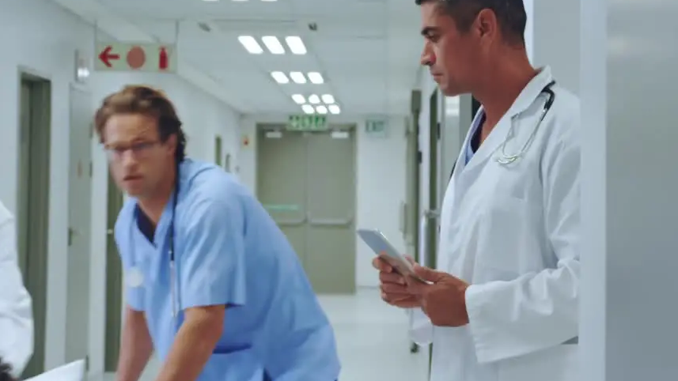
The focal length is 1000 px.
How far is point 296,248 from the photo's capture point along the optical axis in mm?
16067

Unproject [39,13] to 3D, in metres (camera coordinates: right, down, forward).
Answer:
(-2.05, -1.21, 6.83)

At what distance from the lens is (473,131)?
2108mm

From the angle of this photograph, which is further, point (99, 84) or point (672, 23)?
point (99, 84)

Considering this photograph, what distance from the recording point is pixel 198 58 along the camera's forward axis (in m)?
10.2

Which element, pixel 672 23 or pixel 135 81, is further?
pixel 135 81

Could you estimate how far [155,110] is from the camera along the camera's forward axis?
7.32ft

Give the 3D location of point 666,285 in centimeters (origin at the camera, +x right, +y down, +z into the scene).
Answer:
(33, 9, 100)

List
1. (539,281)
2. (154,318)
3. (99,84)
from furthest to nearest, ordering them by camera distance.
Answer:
(99,84) > (154,318) > (539,281)

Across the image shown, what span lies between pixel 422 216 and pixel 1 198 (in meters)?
3.71

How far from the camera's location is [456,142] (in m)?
4.66

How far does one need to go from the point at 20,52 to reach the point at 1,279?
12.0 ft

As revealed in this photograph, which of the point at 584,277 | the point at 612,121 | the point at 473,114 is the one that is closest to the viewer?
the point at 612,121

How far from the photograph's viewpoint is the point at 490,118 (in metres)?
2.01

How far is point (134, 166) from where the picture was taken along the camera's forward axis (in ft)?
7.31

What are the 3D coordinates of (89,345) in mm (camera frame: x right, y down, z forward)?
(-2000, 1247, 8063)

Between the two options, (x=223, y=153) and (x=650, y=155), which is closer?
(x=650, y=155)

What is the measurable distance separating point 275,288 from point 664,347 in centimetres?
148

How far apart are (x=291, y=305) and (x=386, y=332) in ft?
28.9

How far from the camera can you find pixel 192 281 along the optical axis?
218cm

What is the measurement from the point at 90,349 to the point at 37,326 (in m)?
1.24

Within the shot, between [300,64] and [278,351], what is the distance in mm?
8445

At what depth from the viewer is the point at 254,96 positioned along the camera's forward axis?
14.4 metres
